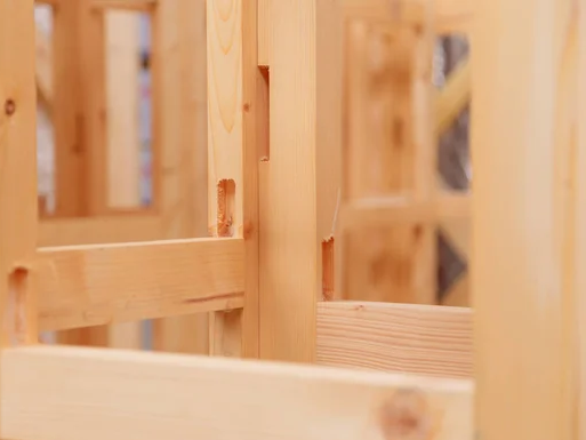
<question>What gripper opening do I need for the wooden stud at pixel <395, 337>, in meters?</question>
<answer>Approximately 0.081 meters</answer>
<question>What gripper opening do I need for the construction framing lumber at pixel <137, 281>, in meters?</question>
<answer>Approximately 0.084 meters</answer>
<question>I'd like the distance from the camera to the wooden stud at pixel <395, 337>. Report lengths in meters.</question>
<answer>Approximately 1.888 meters</answer>
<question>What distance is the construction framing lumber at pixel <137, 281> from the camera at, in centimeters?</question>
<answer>Approximately 180.8 centimeters</answer>
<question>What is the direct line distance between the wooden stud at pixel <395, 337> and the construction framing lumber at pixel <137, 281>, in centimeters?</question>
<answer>Approximately 32.2 centimeters</answer>
